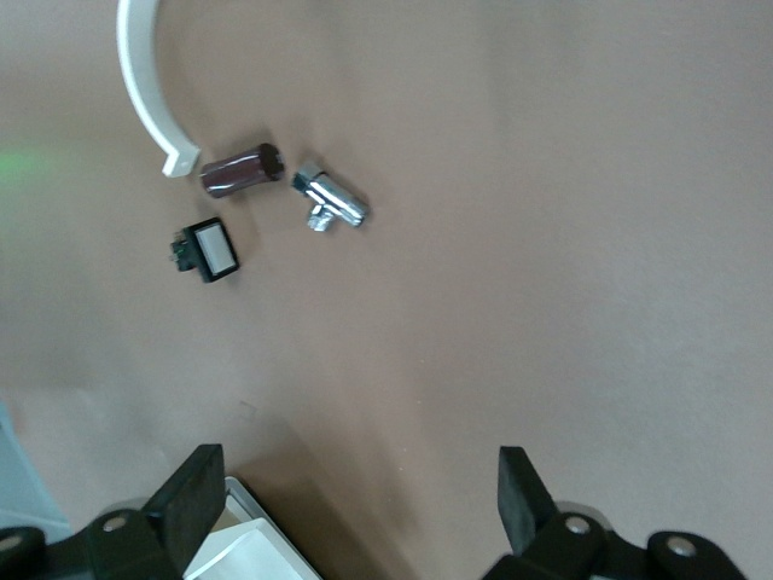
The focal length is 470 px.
**In an unaltered print of this photo, which half, left or right, should you tell a friend to check for the brown cylinder located at [238, 169]?**
Left

**Which way does the black switch located at [208, 251] travel if it's shoved inward, toward the photo's middle, right or left?**
Right

